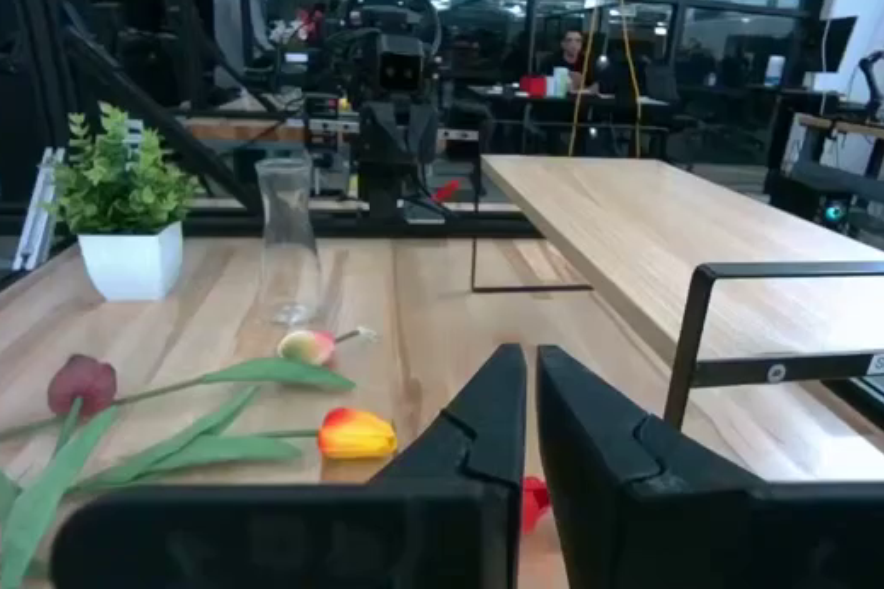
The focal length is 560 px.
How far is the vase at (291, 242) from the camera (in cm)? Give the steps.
Real span ≈ 4.6 cm
Edge pixels: (262, 243), (315, 242)
Span in pixels = √((315 - 262)² + (243 - 242)²) = 53 px
Depth = focal length × real span / span in pixels = 560 × 4.6 / 53 = 48.6 cm
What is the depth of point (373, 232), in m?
0.739
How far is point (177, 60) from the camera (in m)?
1.787
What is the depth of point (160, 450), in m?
0.334
